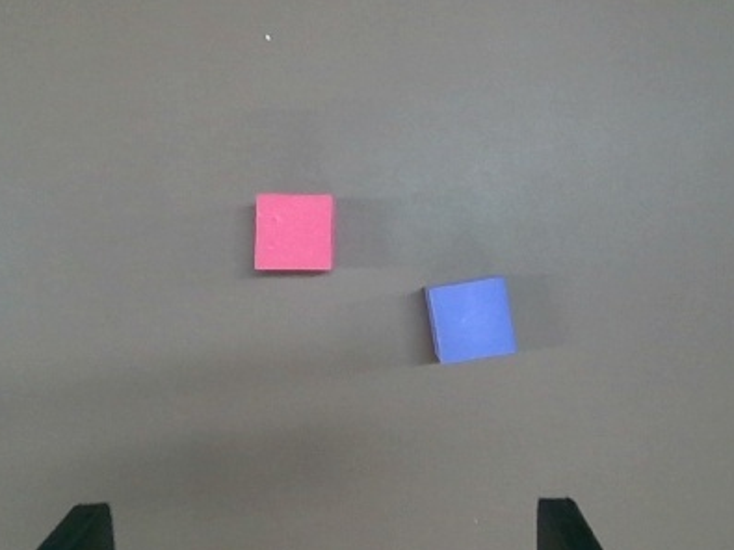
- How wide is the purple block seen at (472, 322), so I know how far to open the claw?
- 6.0 cm
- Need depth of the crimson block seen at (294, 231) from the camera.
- Roughly 56.0 cm from the viewpoint.
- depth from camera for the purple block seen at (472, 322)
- Its depth is about 55.8 cm.
